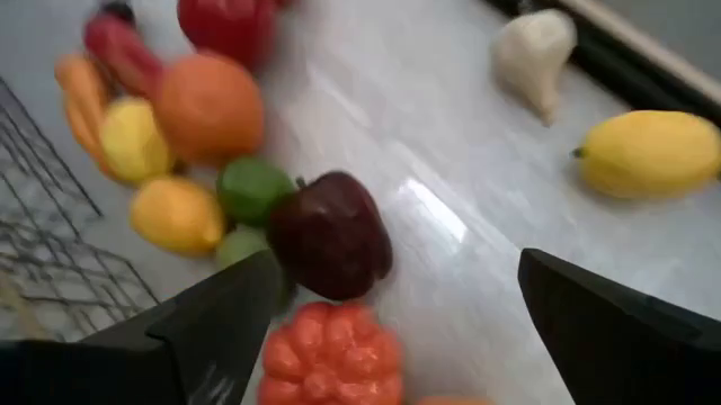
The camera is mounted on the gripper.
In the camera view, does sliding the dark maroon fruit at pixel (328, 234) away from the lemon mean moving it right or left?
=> left
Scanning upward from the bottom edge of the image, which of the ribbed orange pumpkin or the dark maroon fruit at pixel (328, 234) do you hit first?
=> the ribbed orange pumpkin
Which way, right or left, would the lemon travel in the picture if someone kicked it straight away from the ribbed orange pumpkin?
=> right
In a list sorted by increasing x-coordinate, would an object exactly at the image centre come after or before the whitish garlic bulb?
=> before
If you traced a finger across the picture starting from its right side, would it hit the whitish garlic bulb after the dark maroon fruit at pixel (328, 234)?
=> no
